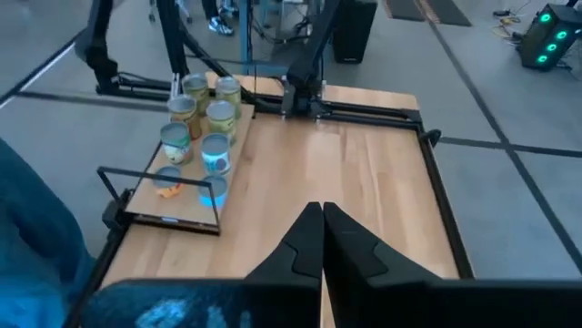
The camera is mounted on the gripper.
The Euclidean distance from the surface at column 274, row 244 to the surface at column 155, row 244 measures 25 cm.
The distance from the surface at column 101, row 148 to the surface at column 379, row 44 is 276 cm.
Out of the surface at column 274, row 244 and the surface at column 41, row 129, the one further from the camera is the surface at column 41, row 129.
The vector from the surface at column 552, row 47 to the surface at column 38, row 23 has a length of 505 cm.
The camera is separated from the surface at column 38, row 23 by 288 cm.
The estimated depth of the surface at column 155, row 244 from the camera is 62 cm.
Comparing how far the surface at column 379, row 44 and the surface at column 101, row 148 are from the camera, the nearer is the surface at column 101, row 148.
